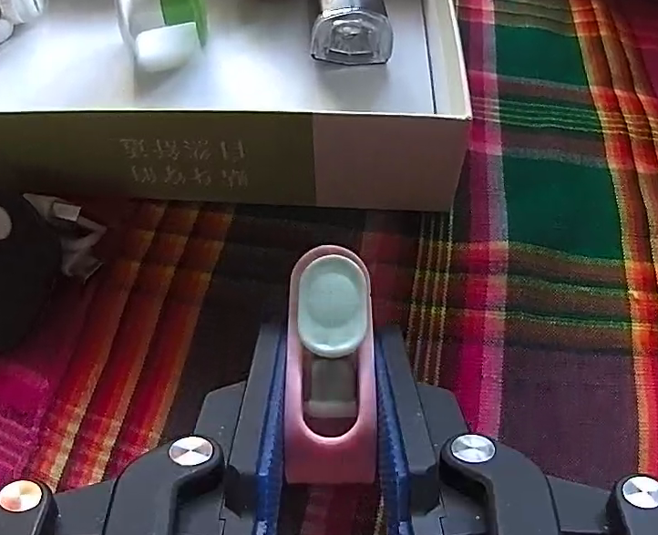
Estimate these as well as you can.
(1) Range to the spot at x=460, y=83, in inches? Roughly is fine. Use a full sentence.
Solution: The camera is separated from the spot at x=460, y=83 by 5 inches.
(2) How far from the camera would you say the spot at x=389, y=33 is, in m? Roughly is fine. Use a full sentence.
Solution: Seen from the camera, the spot at x=389, y=33 lies at a depth of 0.17 metres.
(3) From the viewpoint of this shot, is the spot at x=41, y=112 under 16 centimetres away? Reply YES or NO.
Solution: YES
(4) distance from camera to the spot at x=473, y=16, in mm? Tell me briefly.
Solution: The depth of the spot at x=473, y=16 is 206 millimetres.
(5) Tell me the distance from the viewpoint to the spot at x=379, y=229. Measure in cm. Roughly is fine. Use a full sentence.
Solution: From the viewpoint of this photo, the spot at x=379, y=229 is 15 centimetres away.
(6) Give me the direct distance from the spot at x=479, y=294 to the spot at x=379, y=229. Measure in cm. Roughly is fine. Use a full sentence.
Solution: The vector from the spot at x=479, y=294 to the spot at x=379, y=229 has a length of 3 centimetres.
